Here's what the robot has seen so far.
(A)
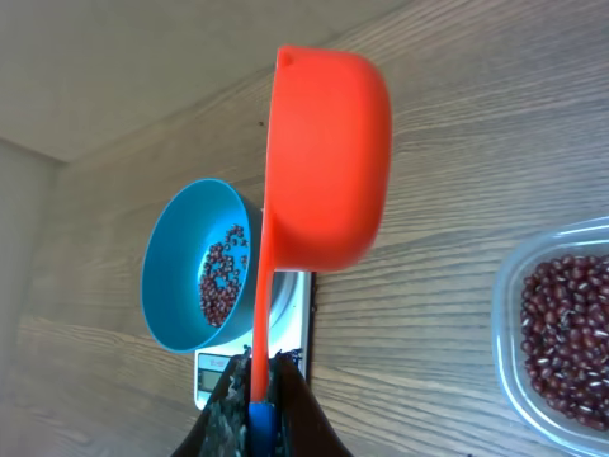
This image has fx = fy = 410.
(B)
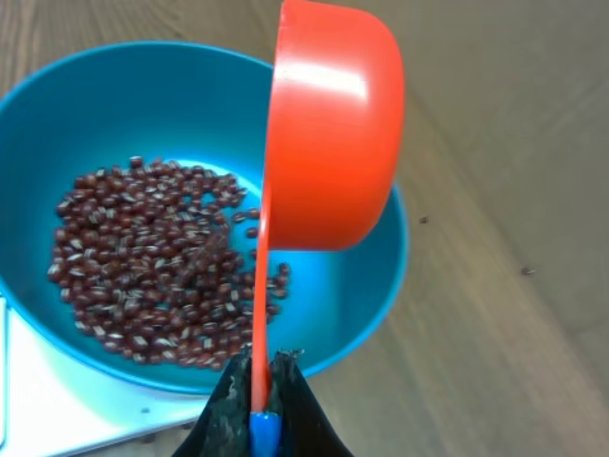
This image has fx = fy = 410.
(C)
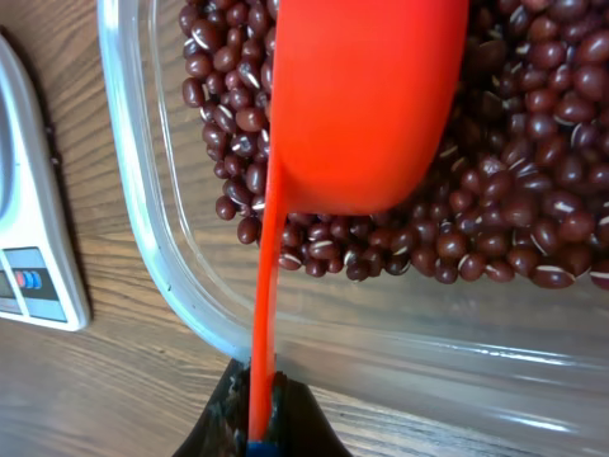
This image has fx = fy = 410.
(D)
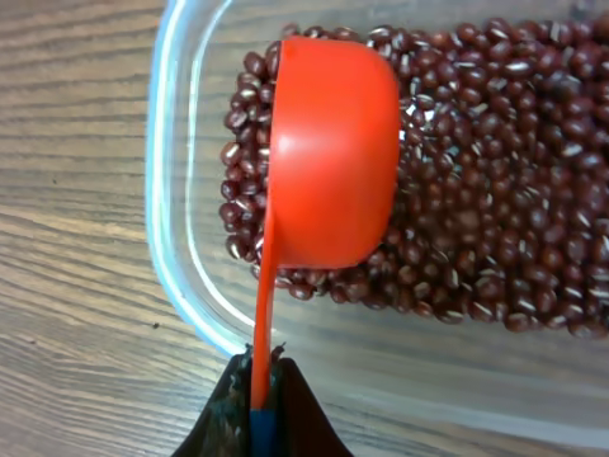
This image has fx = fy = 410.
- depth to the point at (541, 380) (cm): 16.3
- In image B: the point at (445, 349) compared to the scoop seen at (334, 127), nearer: scoop seen at (334, 127)
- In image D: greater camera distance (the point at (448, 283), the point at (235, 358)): point at (448, 283)
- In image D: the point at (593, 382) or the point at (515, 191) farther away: point at (593, 382)
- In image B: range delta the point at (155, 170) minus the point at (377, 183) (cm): 13.3
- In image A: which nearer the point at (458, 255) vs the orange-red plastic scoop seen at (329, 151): orange-red plastic scoop seen at (329, 151)
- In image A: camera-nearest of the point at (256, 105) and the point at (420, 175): point at (420, 175)
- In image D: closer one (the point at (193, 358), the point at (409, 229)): point at (409, 229)
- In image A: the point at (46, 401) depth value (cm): 72.0
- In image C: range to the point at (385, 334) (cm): 15.5
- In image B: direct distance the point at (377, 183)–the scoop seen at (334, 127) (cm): 1.5
